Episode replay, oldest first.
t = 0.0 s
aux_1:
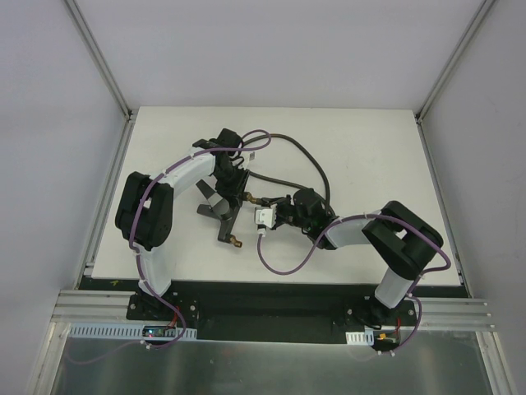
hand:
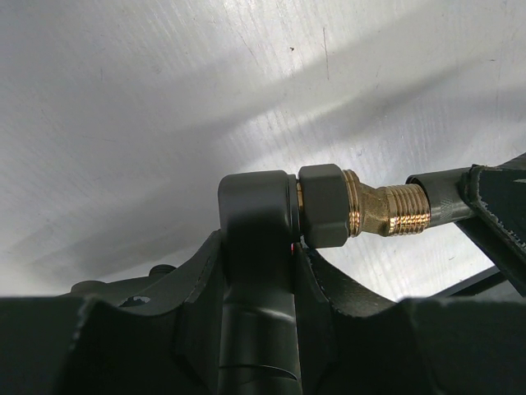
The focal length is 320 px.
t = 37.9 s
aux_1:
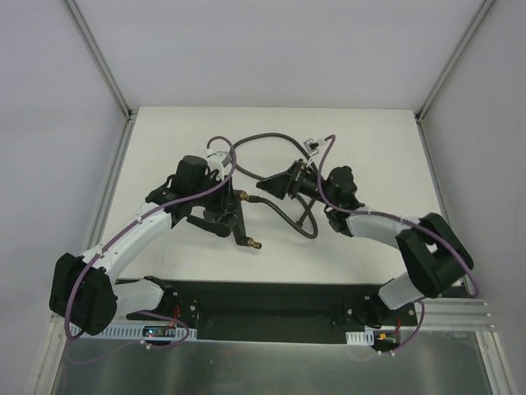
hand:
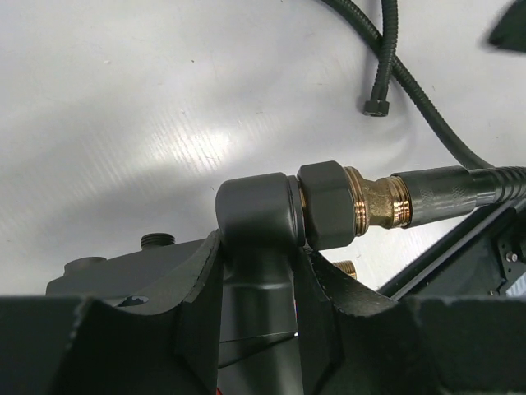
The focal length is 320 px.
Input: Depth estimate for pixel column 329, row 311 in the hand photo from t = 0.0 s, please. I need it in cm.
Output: Its depth is about 6.8 cm.
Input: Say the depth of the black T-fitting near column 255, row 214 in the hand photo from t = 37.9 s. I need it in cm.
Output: Depth: 11.8 cm.
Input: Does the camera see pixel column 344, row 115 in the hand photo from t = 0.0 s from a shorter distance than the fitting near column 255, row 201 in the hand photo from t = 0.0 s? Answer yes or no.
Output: No.
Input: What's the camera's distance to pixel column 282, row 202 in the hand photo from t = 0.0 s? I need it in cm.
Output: Roughly 11.5 cm from the viewpoint.
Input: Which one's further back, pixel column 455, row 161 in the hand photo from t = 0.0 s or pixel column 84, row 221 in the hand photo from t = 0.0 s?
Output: I think pixel column 455, row 161 in the hand photo from t = 0.0 s.
